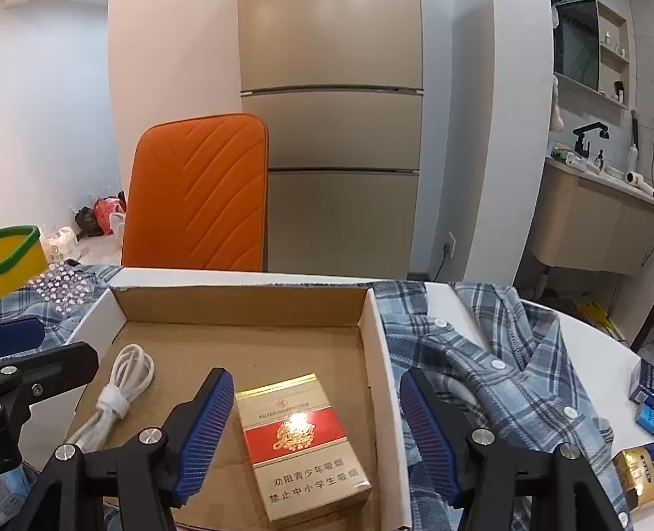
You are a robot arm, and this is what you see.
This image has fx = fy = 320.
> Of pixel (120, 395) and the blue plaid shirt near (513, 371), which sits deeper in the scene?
the blue plaid shirt near (513, 371)
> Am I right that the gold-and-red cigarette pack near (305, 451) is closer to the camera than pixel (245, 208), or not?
yep
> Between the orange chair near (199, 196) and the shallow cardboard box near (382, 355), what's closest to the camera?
the shallow cardboard box
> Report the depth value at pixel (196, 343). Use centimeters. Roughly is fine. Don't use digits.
twenty-five centimetres
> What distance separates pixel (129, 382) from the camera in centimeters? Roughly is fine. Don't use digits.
nineteen centimetres
